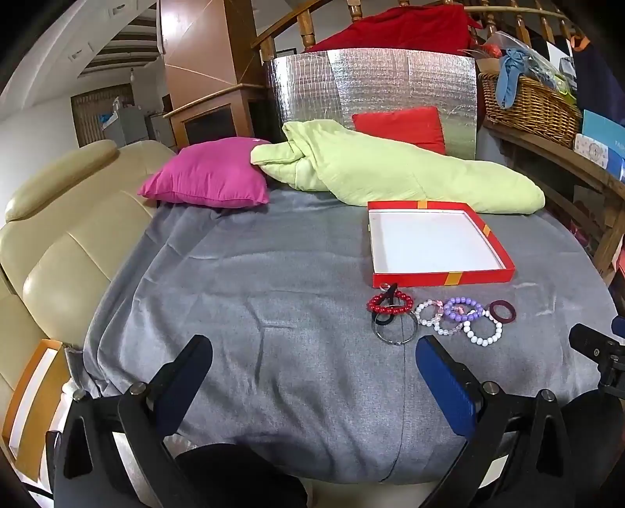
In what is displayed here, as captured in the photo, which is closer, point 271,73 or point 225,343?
point 225,343

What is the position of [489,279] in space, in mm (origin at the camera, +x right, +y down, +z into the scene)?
(303, 18, 328)

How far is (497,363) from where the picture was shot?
0.229 m

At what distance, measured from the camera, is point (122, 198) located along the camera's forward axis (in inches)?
22.01

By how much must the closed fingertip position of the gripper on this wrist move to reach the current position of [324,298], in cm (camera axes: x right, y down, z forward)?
(1.9, 1.3, 24.6)

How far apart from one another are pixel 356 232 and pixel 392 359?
0.309 m

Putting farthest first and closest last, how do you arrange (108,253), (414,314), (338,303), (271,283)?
(108,253), (271,283), (338,303), (414,314)

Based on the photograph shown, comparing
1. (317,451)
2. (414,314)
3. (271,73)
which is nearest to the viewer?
(317,451)

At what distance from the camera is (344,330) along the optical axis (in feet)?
1.063

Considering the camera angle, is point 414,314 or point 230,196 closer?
point 414,314

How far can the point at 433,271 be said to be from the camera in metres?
0.378

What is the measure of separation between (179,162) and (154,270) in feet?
1.080

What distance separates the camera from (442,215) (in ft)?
1.711

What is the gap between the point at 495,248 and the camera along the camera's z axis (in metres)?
0.380

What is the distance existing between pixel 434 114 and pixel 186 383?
1246 millimetres

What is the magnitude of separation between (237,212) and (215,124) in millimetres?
565

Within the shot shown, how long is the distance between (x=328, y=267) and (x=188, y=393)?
372mm

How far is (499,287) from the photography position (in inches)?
12.67

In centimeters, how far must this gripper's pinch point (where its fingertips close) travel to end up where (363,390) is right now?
17.8

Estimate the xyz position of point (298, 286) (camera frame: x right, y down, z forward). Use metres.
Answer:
(-0.023, 0.031, 0.408)

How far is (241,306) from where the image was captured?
1.277ft

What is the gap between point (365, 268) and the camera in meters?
0.425

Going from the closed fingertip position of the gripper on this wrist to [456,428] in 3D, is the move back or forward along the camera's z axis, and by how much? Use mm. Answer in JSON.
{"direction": "back", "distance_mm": 71}

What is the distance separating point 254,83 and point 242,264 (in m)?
0.943

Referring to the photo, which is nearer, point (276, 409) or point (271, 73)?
point (276, 409)

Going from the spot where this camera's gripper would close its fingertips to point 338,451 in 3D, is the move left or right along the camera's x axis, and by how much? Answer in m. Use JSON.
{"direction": "right", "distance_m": 0.030}

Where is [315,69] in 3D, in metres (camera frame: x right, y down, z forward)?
(0.014, -0.933, 0.838)
